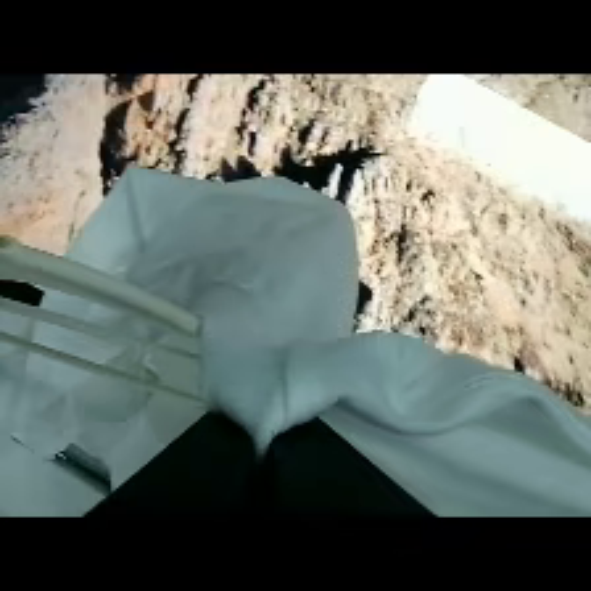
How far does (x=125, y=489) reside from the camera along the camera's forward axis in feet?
0.491

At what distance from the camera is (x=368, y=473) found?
161 mm

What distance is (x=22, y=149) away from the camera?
49.6 cm

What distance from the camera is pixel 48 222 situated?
1.625 feet

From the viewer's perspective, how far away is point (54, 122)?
0.495 meters

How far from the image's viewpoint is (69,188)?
49.3cm

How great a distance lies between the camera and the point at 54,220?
0.495 m

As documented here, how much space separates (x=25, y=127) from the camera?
49.6 centimetres

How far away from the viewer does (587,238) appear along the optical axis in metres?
0.467
